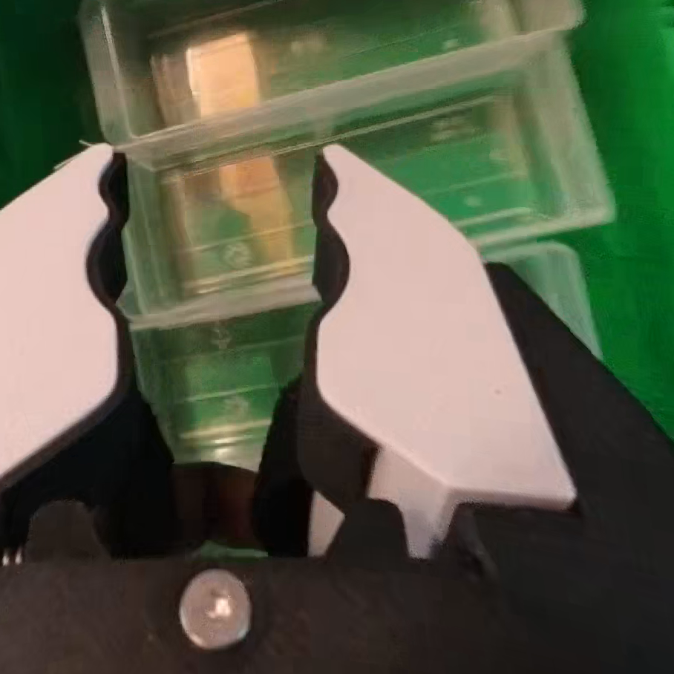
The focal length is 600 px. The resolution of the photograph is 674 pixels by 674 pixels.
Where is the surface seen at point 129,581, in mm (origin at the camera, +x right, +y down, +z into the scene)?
(-19, 20, 55)

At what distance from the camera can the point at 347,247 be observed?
9.7 cm

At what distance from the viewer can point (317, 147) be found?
21.4 cm

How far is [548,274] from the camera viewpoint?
0.609 feet

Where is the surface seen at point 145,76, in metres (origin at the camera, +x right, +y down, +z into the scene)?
(-0.072, -0.098, 0.201)

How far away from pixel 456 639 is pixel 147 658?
0.96 inches

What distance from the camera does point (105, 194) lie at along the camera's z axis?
101 millimetres

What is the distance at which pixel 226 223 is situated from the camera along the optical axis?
0.22m

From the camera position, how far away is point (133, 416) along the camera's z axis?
0.08 m

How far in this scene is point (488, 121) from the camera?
216mm

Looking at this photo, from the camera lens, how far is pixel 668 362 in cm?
21.5

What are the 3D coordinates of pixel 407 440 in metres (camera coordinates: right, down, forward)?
(0.007, 0.010, 0.074)

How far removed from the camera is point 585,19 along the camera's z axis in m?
0.20
